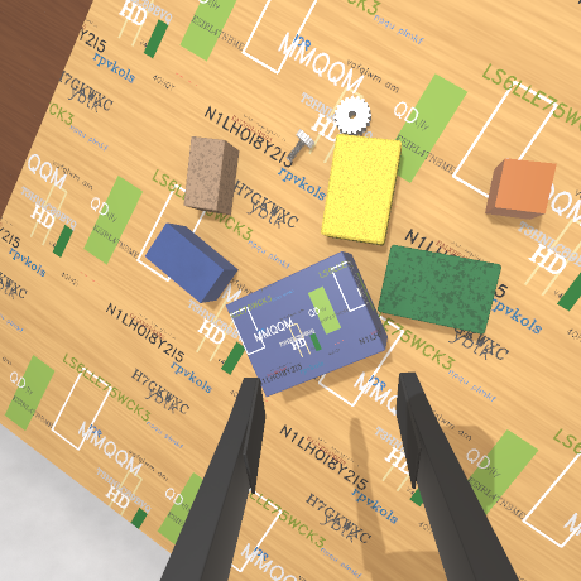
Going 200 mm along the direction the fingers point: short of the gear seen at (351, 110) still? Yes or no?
yes
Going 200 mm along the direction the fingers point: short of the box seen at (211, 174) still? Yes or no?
yes
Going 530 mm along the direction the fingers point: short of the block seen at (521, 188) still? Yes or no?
no
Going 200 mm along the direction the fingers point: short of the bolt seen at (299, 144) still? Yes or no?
yes
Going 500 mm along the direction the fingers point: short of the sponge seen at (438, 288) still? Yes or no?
no
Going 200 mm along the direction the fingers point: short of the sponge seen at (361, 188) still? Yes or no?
yes
